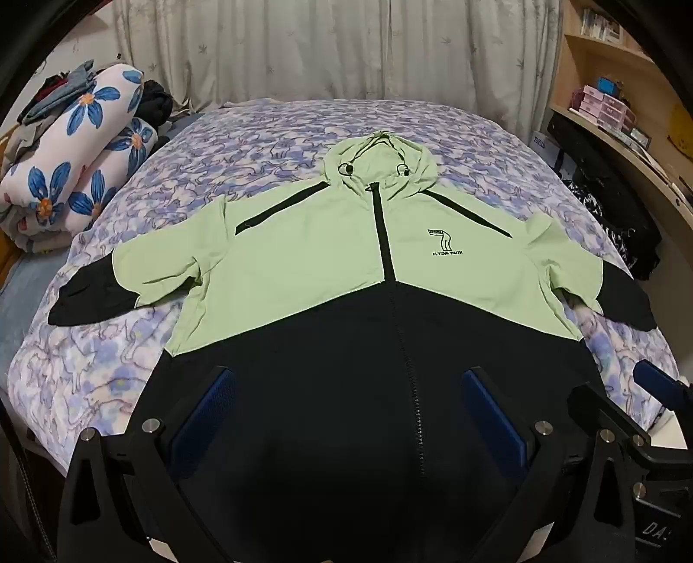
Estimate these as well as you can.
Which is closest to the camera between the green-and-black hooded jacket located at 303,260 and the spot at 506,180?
The green-and-black hooded jacket located at 303,260.
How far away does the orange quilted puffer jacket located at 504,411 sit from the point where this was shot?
Not found.
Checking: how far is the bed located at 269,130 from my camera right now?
~28.8 inches.
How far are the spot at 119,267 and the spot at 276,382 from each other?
~15.9 inches.
